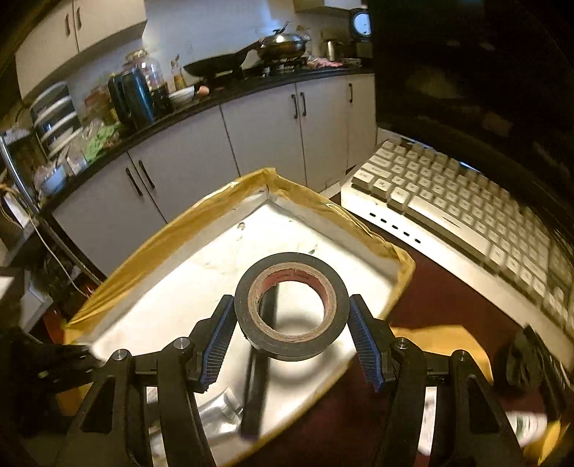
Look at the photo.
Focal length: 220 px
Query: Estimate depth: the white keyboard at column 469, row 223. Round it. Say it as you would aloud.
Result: Eighteen centimetres
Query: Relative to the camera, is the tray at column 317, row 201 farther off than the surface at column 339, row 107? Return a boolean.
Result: False
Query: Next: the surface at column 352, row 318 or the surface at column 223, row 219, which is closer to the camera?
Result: The surface at column 352, row 318
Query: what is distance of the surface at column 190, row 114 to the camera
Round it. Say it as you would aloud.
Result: Sixty-five centimetres
